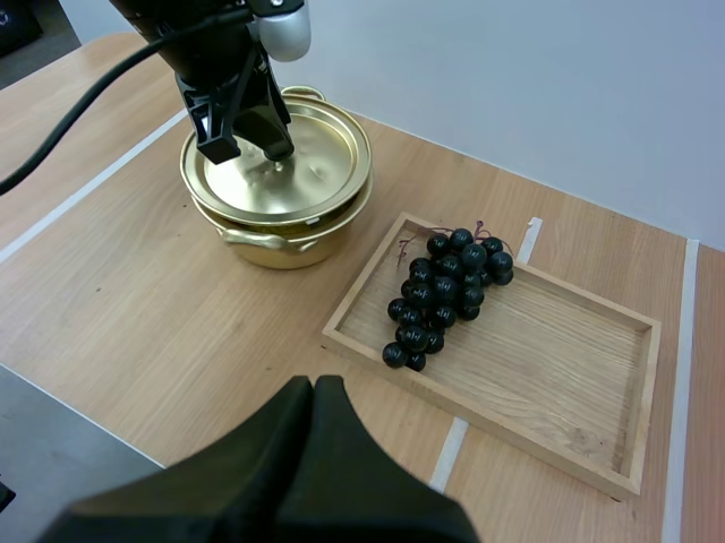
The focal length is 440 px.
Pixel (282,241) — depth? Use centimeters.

Maybe 35.5 centimeters.

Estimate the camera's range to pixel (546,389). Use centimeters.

It's about 36.7 centimeters away.

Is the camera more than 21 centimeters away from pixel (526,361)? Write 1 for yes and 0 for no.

1

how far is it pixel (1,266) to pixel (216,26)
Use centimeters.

My estimate is 33.3 centimeters.

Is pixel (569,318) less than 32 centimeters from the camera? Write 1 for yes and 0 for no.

0

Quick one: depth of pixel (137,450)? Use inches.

Pixel (137,450) sits about 12.9 inches away.

